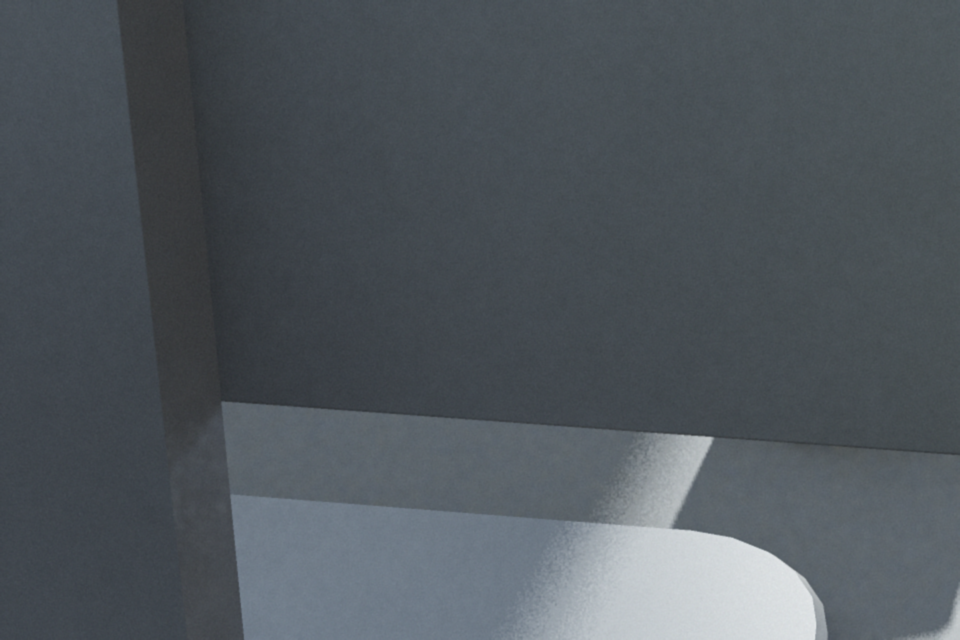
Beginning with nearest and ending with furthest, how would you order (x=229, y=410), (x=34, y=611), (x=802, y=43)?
(x=802, y=43)
(x=34, y=611)
(x=229, y=410)

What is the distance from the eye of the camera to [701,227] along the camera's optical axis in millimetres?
335

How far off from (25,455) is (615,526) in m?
0.156

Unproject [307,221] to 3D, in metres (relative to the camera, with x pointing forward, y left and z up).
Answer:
(0.345, 0.023, 0.013)

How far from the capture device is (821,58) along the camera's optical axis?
12.59 inches

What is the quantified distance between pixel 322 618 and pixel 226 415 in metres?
0.082

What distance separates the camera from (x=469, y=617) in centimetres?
44.9

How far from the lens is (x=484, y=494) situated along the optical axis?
1.630 feet

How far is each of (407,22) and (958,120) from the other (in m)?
0.069

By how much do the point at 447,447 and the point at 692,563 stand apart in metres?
0.069

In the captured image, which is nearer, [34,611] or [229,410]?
[34,611]

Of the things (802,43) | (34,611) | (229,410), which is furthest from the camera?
(229,410)

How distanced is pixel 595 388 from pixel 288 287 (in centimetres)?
4.3

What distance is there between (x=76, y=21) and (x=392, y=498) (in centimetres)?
20.6

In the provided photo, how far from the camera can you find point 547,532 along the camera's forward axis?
18.47 inches

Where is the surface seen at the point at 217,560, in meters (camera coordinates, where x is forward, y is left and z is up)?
(0.364, 0.036, -0.033)

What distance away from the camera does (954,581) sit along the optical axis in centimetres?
47.0

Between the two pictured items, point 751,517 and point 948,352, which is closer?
point 948,352

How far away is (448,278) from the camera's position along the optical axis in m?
0.346

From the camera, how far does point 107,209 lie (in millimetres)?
317

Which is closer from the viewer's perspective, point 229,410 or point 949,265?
point 949,265

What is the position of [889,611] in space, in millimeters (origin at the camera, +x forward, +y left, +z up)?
(463, -72, -51)

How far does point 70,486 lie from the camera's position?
341 mm
